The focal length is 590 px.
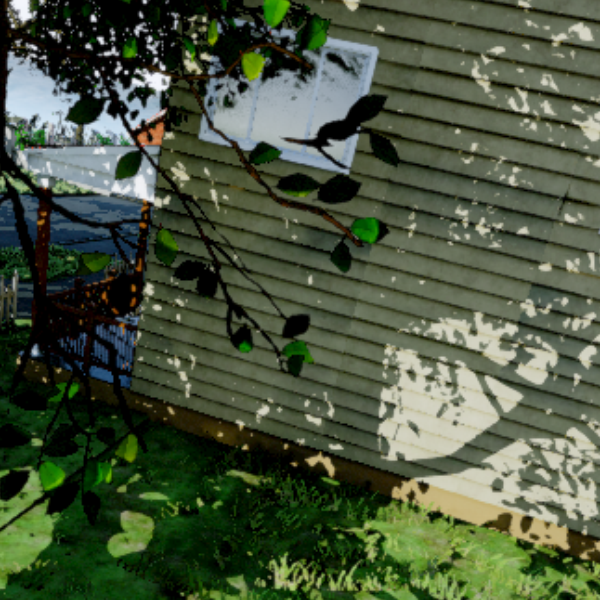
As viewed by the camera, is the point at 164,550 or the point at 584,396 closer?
the point at 164,550

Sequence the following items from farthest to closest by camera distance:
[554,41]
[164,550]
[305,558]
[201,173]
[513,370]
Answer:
[201,173]
[513,370]
[554,41]
[305,558]
[164,550]

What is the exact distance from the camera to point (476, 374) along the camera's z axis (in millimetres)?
7682

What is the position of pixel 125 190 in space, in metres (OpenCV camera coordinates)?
(-2.40, -1.43, 8.43)

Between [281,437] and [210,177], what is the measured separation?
370 centimetres

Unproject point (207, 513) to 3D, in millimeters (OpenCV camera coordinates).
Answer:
(-1128, 2603, 6865)

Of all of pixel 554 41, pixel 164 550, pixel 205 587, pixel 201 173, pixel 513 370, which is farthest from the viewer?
pixel 201 173

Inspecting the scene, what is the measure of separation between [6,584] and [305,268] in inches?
197

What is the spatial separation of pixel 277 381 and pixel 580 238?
4.20 metres

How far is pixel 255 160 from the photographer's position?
1.89 metres

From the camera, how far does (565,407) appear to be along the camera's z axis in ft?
24.5

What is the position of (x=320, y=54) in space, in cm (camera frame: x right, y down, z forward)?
(23, -283, 759)

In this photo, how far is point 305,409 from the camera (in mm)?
8292

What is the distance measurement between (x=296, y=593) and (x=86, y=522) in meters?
2.43

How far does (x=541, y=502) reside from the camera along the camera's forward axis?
25.4 ft

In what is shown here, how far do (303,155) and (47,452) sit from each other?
644 centimetres

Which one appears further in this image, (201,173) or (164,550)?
(201,173)

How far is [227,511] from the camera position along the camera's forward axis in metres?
6.99

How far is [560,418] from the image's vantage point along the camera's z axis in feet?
24.7

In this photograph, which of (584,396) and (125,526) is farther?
(584,396)

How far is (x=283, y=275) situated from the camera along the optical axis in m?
8.06

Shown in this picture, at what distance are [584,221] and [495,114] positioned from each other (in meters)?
1.60

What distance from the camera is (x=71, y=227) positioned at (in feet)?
77.6
